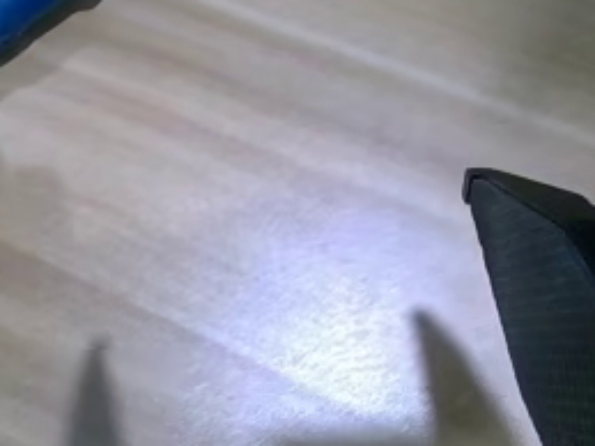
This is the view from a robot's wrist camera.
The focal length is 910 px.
[request] How far from the camera would you say pixel x=341, y=408 is? Tell me briefly.
[reply] The distance from the camera to pixel x=341, y=408 is 225 millimeters.
[request] What depth does the camera see pixel x=364, y=231 at? Tell me briefly.
[reply] Pixel x=364, y=231 lies at roughly 234 millimeters from the camera.
[request] Estimate the distance between the camera and pixel x=168, y=217. Tell me briefly.
[reply] The depth of pixel x=168, y=217 is 235 millimeters.
[request] Could you estimate how far pixel x=173, y=19 is from the camera? Tell me briefly.
[reply] The depth at pixel x=173, y=19 is 246 millimeters.
[request] How far is pixel x=244, y=385 from where the picture was taken? Tell me briefly.
[reply] The photo places pixel x=244, y=385 at a depth of 226 millimeters.
[request] Tell me the distance from the camera to pixel x=148, y=191. Tell me briefly.
[reply] The photo places pixel x=148, y=191 at a depth of 236 millimeters.
[request] How much is the distance from pixel x=148, y=191 to pixel x=338, y=254? Use a full sentence.
[reply] The segment joining pixel x=148, y=191 and pixel x=338, y=254 has a length of 52 millimeters.
